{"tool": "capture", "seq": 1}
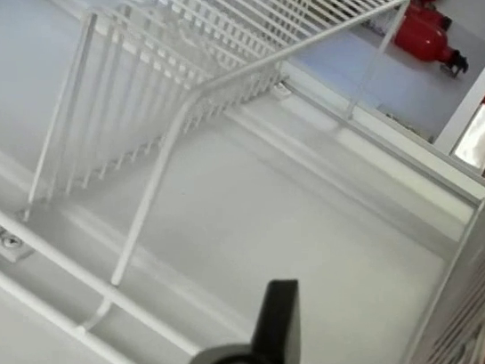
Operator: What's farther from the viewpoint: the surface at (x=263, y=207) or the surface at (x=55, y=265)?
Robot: the surface at (x=263, y=207)
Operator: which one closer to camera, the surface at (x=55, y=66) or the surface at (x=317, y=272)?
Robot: the surface at (x=317, y=272)
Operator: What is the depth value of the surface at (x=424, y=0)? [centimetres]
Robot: 149.8 cm
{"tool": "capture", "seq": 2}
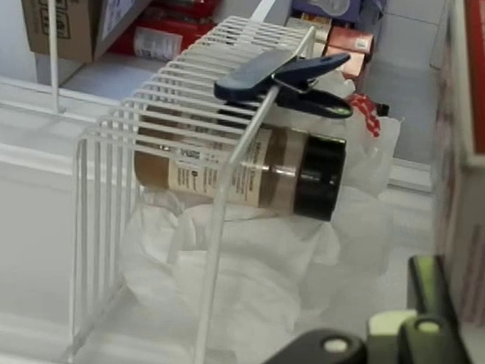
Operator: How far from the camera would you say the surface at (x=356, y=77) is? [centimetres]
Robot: 113.5 cm
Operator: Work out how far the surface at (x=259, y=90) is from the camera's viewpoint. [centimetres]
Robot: 32.3 cm
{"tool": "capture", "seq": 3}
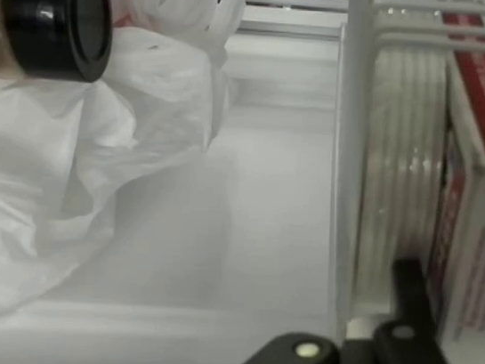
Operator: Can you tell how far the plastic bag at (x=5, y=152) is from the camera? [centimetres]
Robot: 24.1 cm
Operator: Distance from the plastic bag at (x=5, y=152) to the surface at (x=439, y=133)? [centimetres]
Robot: 15.7 cm
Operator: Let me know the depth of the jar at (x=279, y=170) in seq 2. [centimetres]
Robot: 32.0 cm
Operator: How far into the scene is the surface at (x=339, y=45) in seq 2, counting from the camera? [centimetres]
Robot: 118.6 cm
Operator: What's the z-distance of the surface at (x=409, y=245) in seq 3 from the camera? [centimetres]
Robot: 15.9 cm
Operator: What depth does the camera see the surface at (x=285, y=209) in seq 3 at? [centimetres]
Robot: 29.1 cm
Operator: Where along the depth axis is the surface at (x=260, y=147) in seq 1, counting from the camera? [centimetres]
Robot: 46.1 cm
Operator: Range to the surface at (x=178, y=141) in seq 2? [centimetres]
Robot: 32.1 cm
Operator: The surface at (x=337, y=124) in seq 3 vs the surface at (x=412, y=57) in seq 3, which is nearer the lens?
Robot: the surface at (x=412, y=57) in seq 3
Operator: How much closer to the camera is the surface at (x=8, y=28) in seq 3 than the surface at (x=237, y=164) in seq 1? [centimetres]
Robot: 21.6 cm
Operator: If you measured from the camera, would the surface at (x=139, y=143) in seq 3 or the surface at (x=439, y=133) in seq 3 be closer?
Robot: the surface at (x=439, y=133) in seq 3
